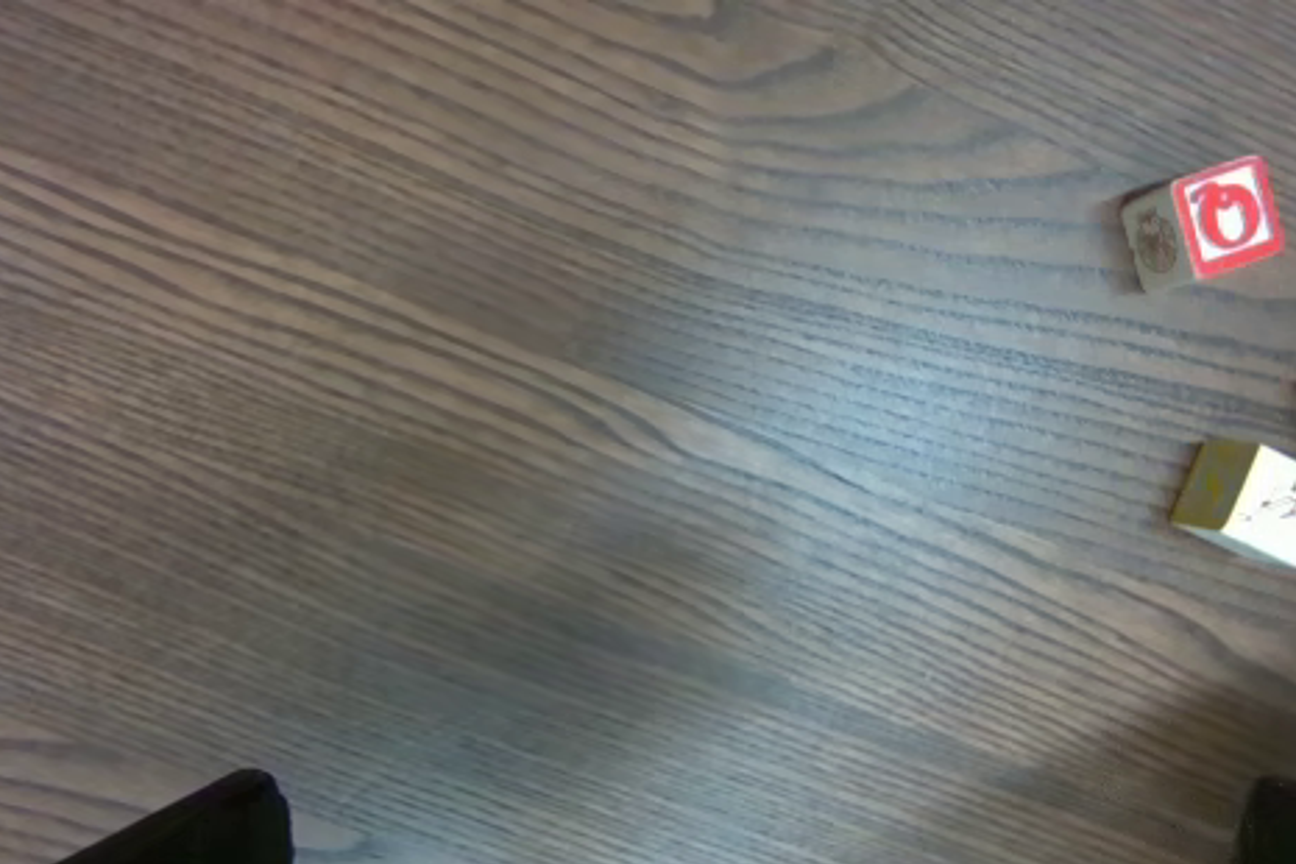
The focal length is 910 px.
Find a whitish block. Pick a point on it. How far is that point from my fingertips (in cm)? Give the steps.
Where the fingertips would meet: pixel (737, 824), depth ≈ 9.5 cm
Whitish block: pixel (1255, 503), depth ≈ 27.2 cm
Forward = object depth − fingertip depth = 27.2 − 9.5 = 17.7 cm
Right of the fingertips ≈ 15.5 cm
Down from the fingertips ≈ -3.4 cm
Straight-line distance = √(forward² + right² + down²) = √(17.7² + 15.5² + (-3.4)²) = 23.8 cm
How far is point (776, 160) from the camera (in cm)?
28.1
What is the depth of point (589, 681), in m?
0.288
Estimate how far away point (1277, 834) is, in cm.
8.2
